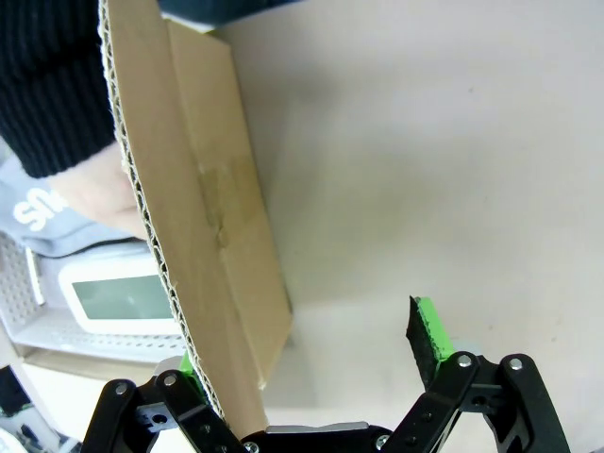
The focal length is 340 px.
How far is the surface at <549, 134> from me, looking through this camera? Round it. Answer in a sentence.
The depth is 22 cm.
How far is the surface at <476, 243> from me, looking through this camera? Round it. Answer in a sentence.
The depth is 26 cm.
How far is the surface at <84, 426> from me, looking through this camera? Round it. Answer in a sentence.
The depth is 31 cm.
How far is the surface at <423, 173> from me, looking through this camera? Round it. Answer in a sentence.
The depth is 26 cm.
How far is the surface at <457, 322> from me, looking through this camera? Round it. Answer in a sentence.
The depth is 29 cm.
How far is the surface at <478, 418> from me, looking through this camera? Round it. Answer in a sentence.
The depth is 32 cm.
